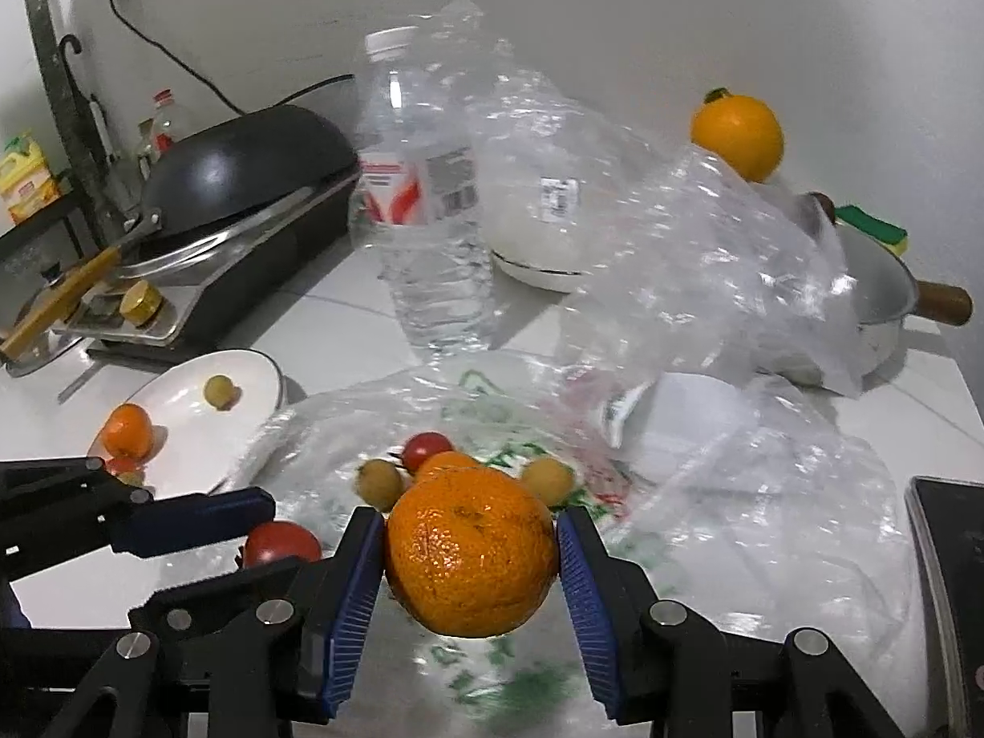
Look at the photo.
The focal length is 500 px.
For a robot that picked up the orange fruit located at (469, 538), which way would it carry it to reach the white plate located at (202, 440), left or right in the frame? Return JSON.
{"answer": "left"}
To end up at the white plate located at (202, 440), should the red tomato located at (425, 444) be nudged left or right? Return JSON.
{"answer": "left"}
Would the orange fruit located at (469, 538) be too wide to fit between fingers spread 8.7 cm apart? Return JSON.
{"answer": false}
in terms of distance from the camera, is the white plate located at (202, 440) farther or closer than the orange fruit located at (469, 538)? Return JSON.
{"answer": "farther"}
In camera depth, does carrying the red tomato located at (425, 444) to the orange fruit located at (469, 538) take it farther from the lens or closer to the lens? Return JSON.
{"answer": "closer"}
